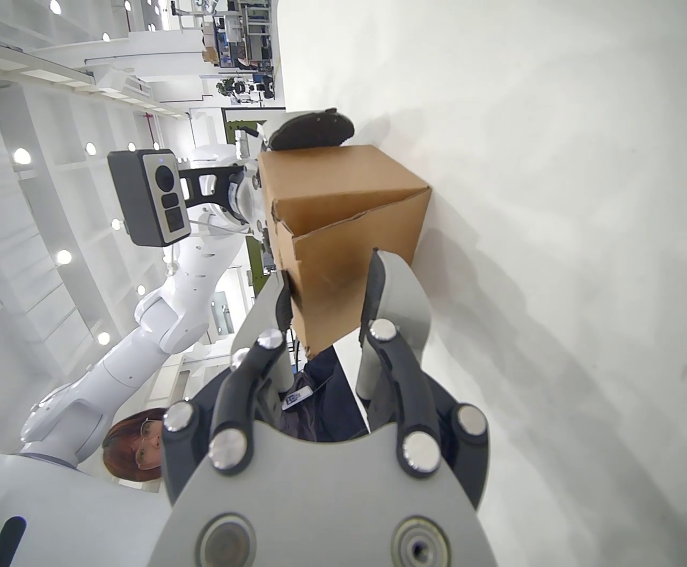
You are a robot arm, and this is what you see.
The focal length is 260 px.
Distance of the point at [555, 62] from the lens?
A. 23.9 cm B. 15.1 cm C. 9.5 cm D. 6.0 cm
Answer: D. 6.0 cm
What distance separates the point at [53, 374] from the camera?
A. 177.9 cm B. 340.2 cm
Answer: B. 340.2 cm
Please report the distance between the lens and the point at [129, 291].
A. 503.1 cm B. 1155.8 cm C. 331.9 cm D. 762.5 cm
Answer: A. 503.1 cm
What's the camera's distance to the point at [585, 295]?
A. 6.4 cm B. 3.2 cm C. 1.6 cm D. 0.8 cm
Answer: A. 6.4 cm
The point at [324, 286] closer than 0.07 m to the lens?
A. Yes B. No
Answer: B. No
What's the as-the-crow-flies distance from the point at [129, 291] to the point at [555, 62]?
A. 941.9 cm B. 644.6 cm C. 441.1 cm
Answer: B. 644.6 cm
